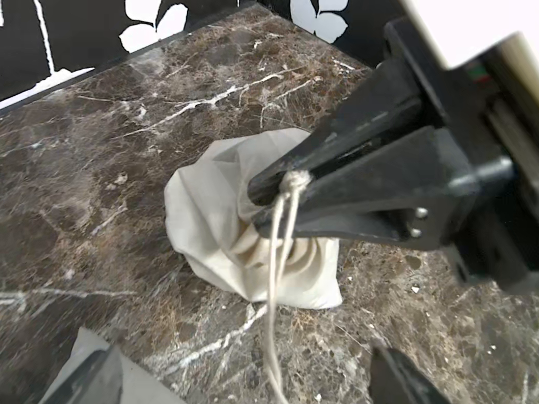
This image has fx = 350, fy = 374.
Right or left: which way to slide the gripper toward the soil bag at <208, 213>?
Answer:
left
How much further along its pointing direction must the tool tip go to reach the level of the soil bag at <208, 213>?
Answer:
12.4 cm
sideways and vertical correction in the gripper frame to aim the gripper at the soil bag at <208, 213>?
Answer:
left: 2.3 cm, down: 3.8 cm
